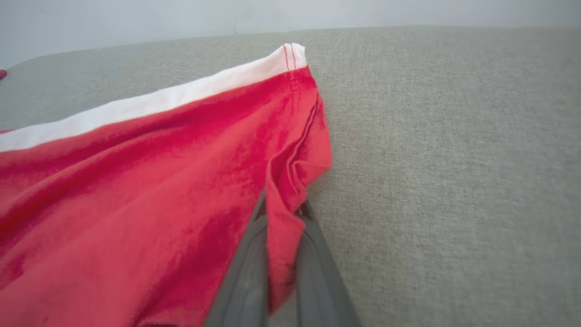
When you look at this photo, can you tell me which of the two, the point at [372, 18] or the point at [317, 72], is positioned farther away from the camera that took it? the point at [372, 18]
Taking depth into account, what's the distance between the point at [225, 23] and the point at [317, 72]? approximately 12.7 inches
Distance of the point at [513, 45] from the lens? approximately 6.6 inches
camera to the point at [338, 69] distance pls approximately 7.3 inches
